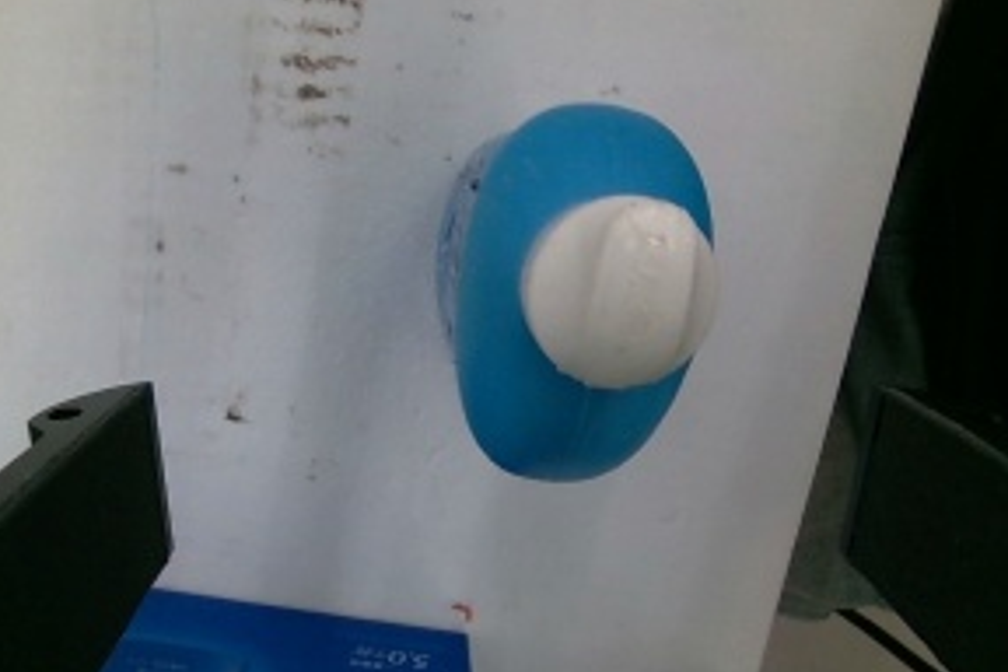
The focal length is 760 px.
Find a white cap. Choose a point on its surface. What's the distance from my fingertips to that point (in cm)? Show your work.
Where the fingertips would meet: at (502, 449), depth ~ 11.4 cm
White cap: at (621, 285), depth ~ 11.9 cm
Forward = object depth - fingertip depth = 11.9 - 11.4 = 0.5 cm
Right of the fingertips ~ 1.9 cm
Down from the fingertips ~ -2.5 cm
Total distance = sqrt(forward**2 + right**2 + down**2) = sqrt(0.5**2 + 1.9**2 + (-2.5)**2) = 3.2 cm
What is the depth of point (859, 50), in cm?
30.0
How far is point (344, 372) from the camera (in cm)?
32.4
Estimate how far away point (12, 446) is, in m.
0.33
